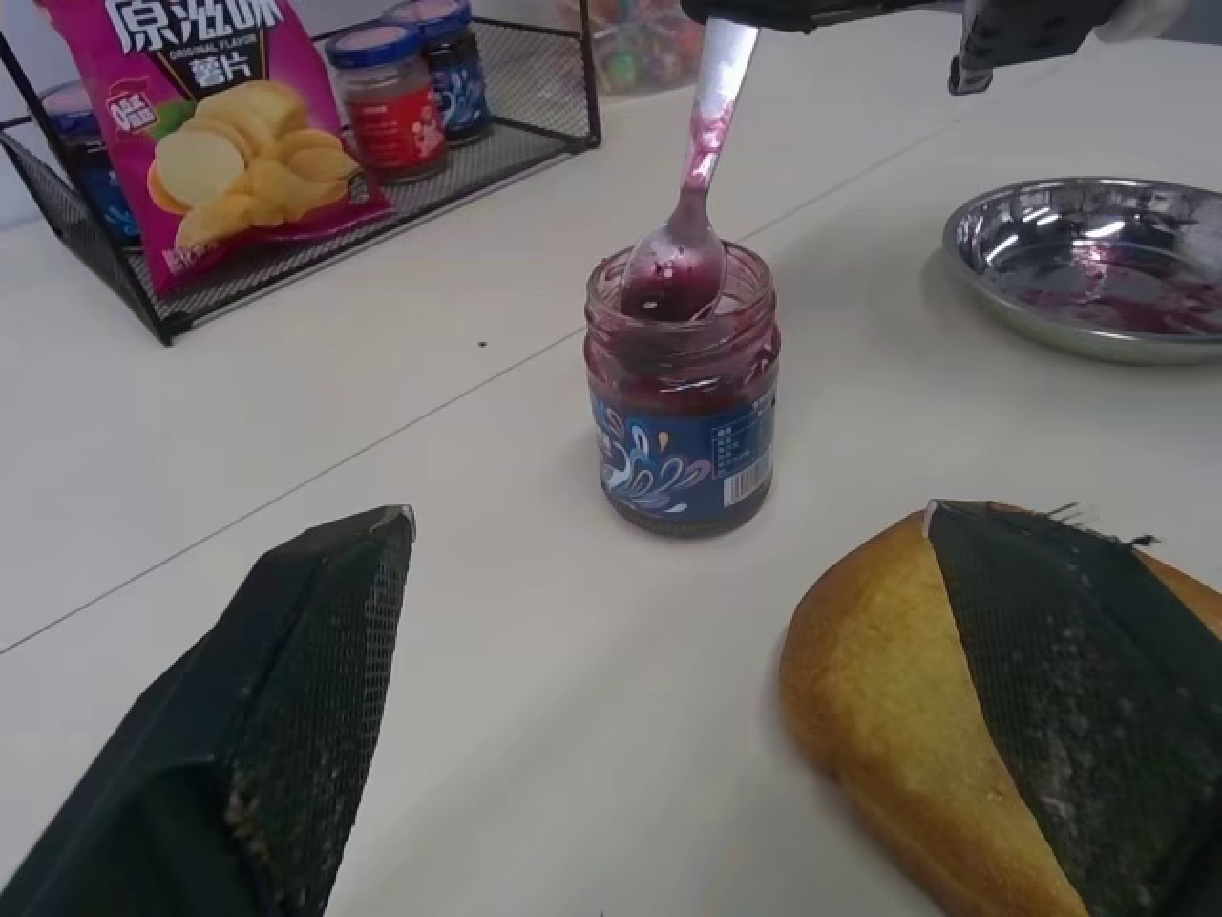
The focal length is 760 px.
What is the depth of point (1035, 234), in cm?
33.9
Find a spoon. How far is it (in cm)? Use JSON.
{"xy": [676, 266], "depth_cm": 20.5}
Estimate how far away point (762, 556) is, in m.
0.231
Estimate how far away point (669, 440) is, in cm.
20.9
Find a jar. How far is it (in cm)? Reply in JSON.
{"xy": [680, 390], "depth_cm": 19.9}
